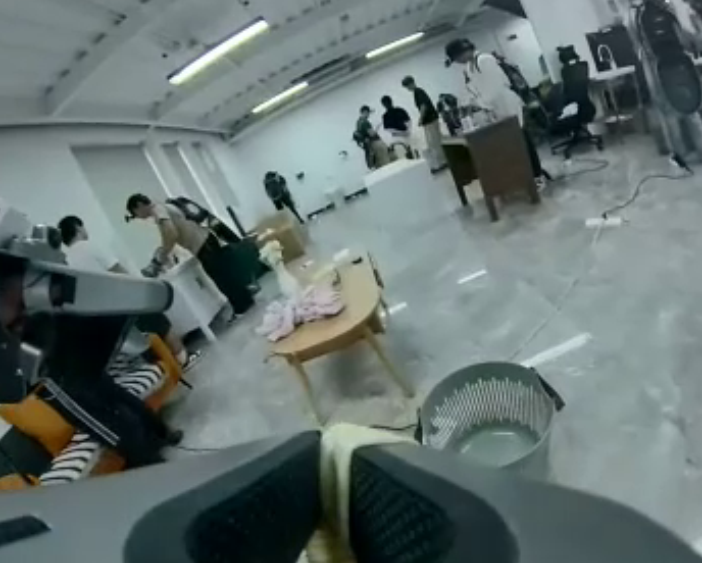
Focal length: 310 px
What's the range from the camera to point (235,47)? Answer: About 3.351 m
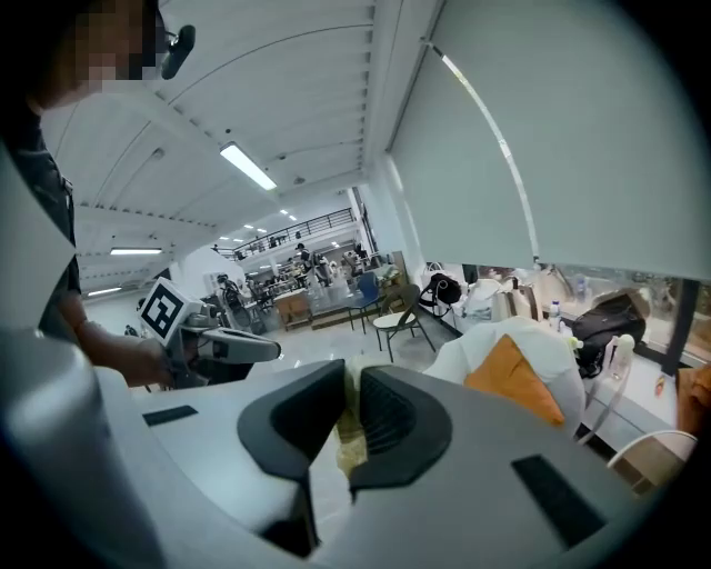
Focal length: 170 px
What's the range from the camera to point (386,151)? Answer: About 2.277 m
